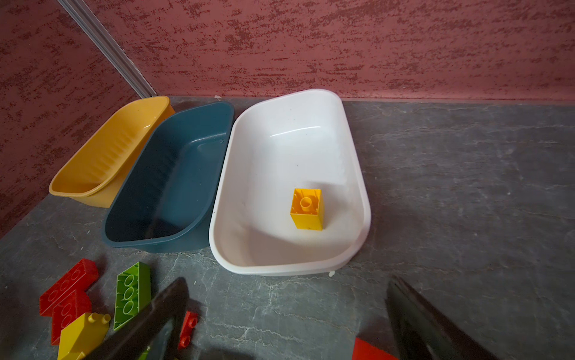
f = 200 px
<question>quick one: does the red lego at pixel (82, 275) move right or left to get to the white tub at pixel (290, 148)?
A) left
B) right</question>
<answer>B</answer>
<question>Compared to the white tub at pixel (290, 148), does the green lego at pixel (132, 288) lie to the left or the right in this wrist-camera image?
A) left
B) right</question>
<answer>A</answer>
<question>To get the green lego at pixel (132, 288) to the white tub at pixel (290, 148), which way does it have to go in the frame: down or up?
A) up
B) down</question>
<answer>A</answer>
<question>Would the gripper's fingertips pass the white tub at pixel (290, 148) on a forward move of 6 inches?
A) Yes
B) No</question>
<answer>B</answer>
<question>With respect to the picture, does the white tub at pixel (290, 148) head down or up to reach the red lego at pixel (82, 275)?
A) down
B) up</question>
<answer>A</answer>
